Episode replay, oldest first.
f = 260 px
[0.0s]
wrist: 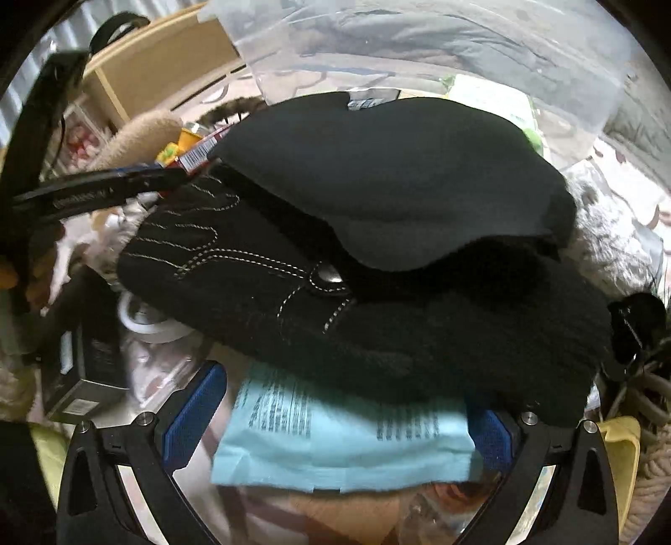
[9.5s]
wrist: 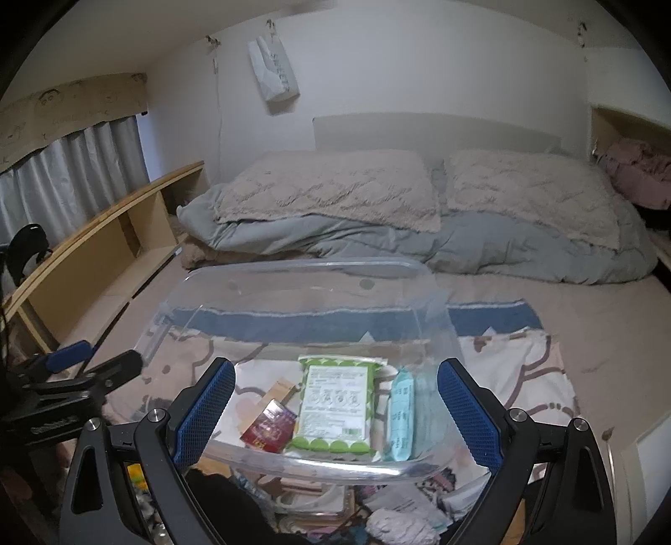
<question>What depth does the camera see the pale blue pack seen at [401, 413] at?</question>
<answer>roughly 28 cm</answer>
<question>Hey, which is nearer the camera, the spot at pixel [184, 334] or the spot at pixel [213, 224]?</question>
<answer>the spot at pixel [184, 334]</answer>
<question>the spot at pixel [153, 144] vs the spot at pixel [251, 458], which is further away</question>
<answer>the spot at pixel [153, 144]</answer>
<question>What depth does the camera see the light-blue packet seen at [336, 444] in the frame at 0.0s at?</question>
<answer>roughly 9 cm</answer>
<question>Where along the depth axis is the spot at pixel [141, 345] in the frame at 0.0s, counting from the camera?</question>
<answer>roughly 15 cm</answer>
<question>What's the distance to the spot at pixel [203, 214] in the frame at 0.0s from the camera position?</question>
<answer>roughly 13 cm</answer>
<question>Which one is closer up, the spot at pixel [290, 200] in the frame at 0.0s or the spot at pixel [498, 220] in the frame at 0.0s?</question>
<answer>the spot at pixel [498, 220] in the frame at 0.0s</answer>
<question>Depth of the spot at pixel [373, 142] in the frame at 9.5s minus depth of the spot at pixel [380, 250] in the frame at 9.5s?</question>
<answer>roughly 25 cm</answer>
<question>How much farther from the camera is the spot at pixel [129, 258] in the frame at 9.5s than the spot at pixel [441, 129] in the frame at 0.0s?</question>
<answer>77 cm</answer>
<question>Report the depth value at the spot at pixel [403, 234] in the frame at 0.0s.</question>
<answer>roughly 8 cm</answer>
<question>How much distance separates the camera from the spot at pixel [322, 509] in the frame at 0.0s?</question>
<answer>roughly 9 cm</answer>
